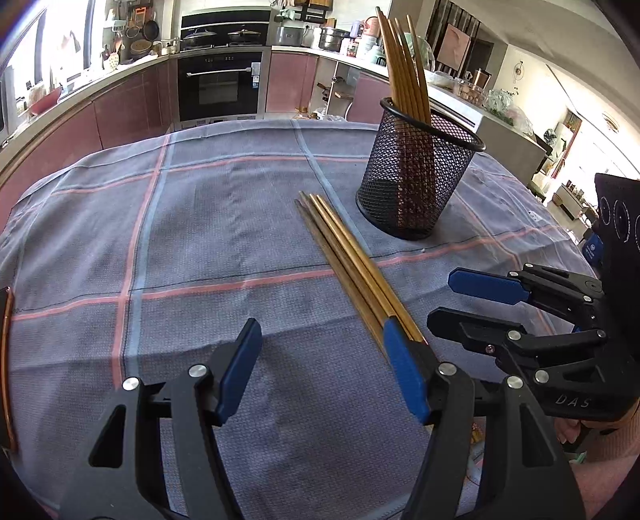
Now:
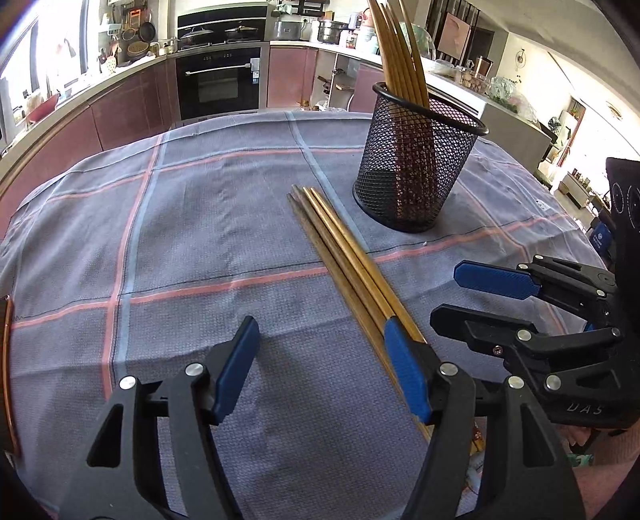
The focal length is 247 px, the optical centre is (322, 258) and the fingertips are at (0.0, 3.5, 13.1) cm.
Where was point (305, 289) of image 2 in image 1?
[313, 289]
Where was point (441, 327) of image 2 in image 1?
[437, 329]
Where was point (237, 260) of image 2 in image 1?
[248, 261]
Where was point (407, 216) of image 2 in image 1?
[406, 224]
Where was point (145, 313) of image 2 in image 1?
[157, 308]
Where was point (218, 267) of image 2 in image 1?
[230, 267]
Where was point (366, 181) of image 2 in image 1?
[369, 190]
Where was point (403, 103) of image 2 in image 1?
[408, 119]
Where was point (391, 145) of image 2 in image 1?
[394, 157]
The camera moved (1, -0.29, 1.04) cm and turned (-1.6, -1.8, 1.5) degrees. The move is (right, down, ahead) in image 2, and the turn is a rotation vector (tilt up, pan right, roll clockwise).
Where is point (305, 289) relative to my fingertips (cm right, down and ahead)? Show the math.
Same point in image 1: (313, 289)
Lens distortion: small
Without the rotation = (313, 289) rotated by (1.6, 1.8, -1.5) degrees = (322, 282)
Shift in x = 322 - 305 = 17 px
Pixels from centre = 322 - 322 = 0 px
Depth = (focal length · move right - pixels from centre · move ahead) / shift = (247 · 1 - 0 · 1.04) / 17 = (247 - 0) / 17 = 247 / 17 = 14.5 cm
Right of the camera = (x - centre x) · depth / focal length = (305 - 322) · 14.5 / 247 = -1.0 cm
Down from the camera = (y - centre y) · depth / focal length = (289 - 258) · 14.5 / 247 = 1.8 cm
From the fingertips = (right, down, depth) - fingertips = (-1.0, 1.8, 14.5) - (0.0, 3.5, 13.1) = (-1.0, -1.7, 1.4) cm
Between the fingers? no
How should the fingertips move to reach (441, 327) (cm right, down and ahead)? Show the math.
Same point in image 1: (437, 329)
Lens distortion: too large to triangulate
Depth ≈ 11.1 cm
Right of the camera ≈ 6.0 cm
Down from the camera ≈ 3.5 cm
From the fingertips = (right, down, depth) - fingertips = (6.0, 3.5, 11.1) - (0.0, 3.5, 13.1) = (6.0, 0.0, -2.0) cm
Between the fingers? no
